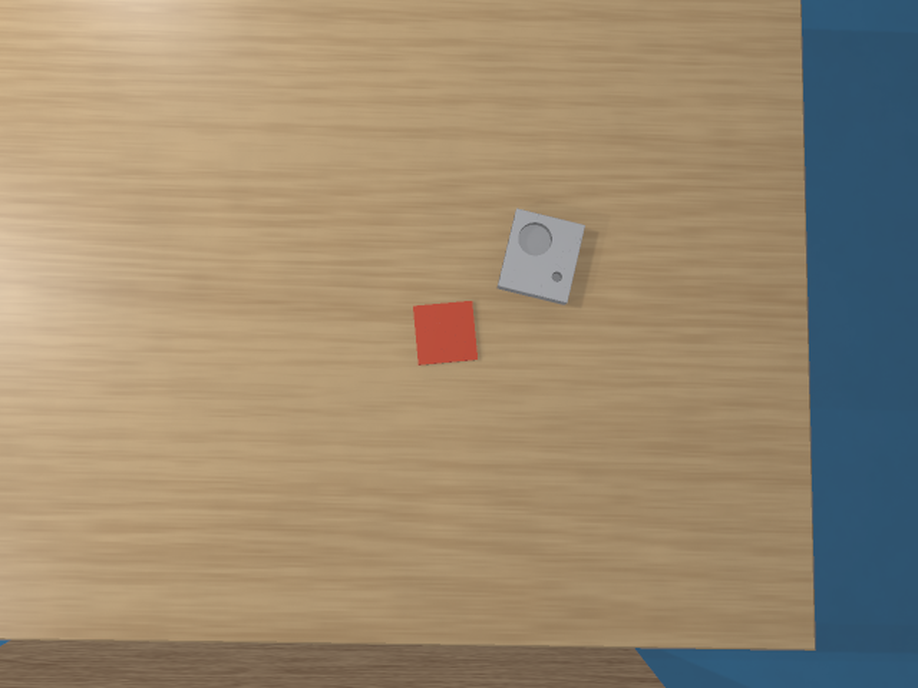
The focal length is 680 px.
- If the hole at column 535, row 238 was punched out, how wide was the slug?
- 3 cm
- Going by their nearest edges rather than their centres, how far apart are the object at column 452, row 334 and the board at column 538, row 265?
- 2 cm
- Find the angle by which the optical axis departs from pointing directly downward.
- 5 deg
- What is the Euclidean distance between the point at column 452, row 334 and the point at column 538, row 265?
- 9 cm
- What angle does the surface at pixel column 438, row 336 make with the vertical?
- 90 deg
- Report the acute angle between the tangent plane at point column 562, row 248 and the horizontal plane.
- 0 deg
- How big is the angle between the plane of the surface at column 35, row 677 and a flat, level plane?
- 90 deg
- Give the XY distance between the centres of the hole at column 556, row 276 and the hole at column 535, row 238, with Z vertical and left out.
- 4 cm
